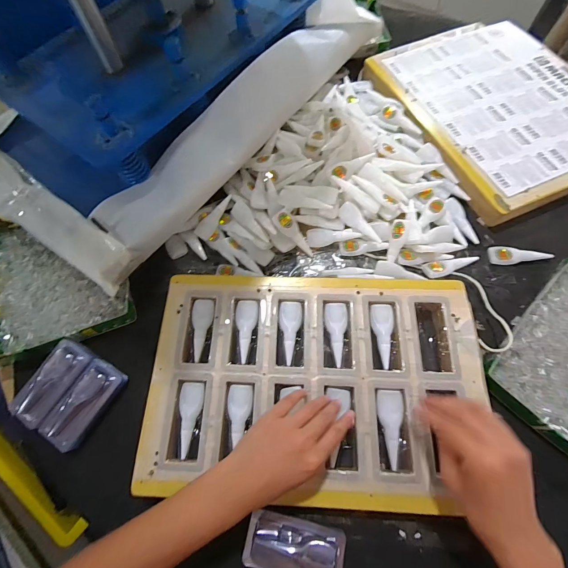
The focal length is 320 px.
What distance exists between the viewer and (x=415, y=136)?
570 mm

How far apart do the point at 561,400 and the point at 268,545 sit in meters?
0.401

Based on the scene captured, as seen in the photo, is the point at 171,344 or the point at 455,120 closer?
the point at 171,344

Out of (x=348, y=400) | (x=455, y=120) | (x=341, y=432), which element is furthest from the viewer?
(x=455, y=120)

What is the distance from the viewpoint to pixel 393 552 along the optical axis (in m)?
0.381

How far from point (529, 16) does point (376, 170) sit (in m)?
2.055

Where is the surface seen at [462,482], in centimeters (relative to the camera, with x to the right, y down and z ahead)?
(16.1, 17.9, 28.8)

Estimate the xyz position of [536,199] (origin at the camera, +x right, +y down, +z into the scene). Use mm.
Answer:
(389, -131, 500)

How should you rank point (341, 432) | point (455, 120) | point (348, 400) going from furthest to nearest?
point (455, 120) → point (348, 400) → point (341, 432)

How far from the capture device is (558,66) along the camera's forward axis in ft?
2.034

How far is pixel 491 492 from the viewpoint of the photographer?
267 mm

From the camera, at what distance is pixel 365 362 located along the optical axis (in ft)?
1.334

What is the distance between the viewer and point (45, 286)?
485mm

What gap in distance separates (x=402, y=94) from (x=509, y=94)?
0.627ft

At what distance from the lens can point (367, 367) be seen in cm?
40.4

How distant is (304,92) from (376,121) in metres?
0.142

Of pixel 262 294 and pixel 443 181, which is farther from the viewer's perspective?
pixel 443 181

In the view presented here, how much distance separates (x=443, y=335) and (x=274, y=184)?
1.109ft

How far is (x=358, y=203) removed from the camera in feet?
1.627

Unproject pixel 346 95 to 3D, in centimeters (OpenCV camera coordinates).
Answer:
(11.9, -36.4, 61.7)

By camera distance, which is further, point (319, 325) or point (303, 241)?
point (303, 241)

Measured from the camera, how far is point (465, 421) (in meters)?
0.296

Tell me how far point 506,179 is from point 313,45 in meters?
0.389
